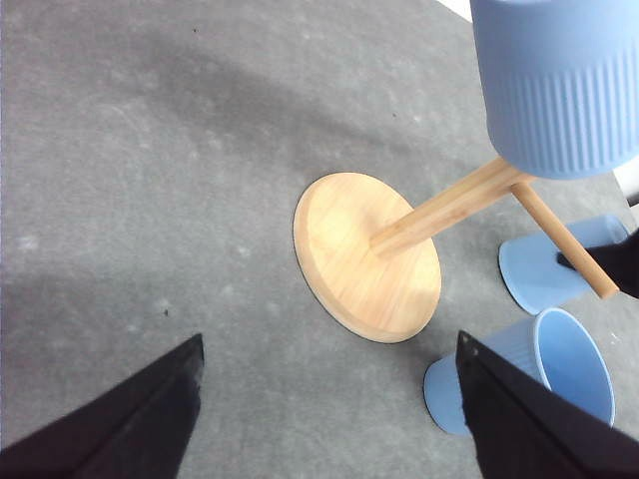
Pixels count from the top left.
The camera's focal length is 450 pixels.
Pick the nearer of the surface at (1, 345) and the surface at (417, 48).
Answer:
surface at (1, 345)
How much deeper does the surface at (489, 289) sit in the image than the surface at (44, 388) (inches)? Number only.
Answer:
10
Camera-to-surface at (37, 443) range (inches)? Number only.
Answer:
3
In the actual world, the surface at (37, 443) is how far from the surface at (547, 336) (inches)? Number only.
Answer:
13
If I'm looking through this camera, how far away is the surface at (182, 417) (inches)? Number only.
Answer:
4
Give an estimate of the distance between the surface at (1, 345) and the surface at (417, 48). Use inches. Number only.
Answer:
23
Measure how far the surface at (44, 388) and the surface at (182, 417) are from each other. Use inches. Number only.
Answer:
6
